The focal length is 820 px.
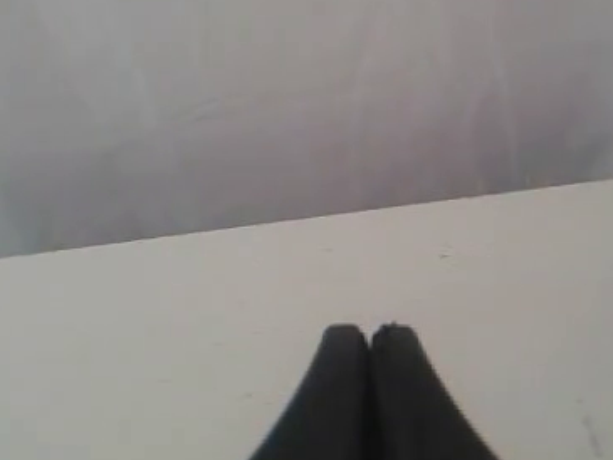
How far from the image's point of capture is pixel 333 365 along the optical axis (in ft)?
0.338

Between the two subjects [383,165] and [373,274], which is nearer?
[373,274]

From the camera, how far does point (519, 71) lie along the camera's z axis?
692 mm

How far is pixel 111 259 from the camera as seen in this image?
705 millimetres

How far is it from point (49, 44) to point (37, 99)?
59mm

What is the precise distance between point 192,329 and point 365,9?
29.0 cm

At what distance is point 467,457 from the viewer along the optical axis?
0.083 m

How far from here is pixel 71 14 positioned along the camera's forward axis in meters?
0.691

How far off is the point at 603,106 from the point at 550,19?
0.101 metres

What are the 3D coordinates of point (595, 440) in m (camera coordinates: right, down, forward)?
(0.160, 0.116, 0.460)

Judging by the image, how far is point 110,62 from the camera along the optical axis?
0.719 metres

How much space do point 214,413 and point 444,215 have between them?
0.246m

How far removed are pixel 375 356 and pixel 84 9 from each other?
0.645 metres

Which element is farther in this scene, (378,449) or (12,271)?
(12,271)

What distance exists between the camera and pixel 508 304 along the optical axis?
0.562m

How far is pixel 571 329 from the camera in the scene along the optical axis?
0.532m

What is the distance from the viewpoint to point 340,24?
67.8 cm

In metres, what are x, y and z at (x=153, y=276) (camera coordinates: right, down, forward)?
(-0.121, 0.036, 0.672)

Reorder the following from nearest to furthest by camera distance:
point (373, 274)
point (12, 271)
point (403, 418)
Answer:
point (403, 418), point (373, 274), point (12, 271)

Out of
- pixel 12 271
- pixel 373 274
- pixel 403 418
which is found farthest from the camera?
pixel 12 271

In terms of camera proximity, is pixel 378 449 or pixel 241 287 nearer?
pixel 378 449

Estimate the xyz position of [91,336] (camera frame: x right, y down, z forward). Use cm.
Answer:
(-15.6, 7.7, 62.3)

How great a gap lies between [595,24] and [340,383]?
25.03 inches
